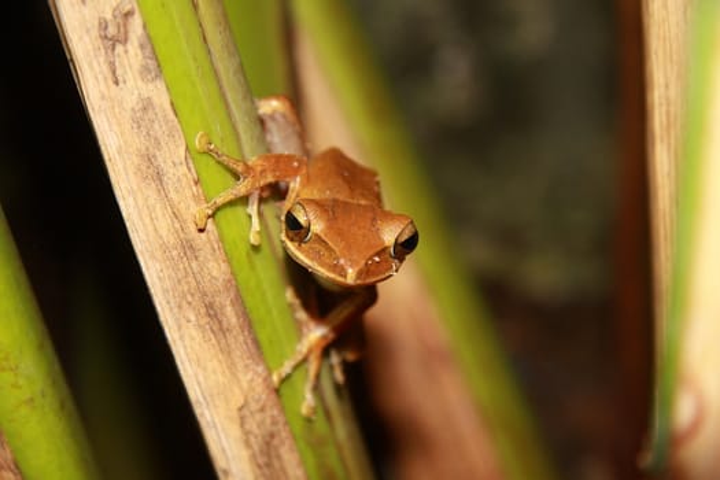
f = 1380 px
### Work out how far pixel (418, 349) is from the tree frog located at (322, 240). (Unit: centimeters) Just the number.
2.3

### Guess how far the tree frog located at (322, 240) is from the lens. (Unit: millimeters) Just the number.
156

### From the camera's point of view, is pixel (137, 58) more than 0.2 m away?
Nope.

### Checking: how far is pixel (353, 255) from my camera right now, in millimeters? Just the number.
156

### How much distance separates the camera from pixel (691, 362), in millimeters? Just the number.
116

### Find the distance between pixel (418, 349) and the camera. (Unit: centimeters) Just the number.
17.0

